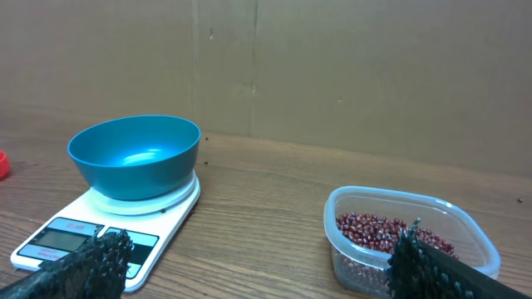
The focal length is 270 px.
Q: remaining gripper advance to the white scale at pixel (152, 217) (centimeters)? Tell me briefly.
A: Close to 20.0 cm.
Q: The white scale, left or right of the fingertips, and how much (centimeters)? Tell me briefly.
A: From here, 14.2 cm left.
Q: fingers to the blue bowl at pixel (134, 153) how far
Use centimeters. Tell me briefly.
A: Around 40.2 cm to the blue bowl.
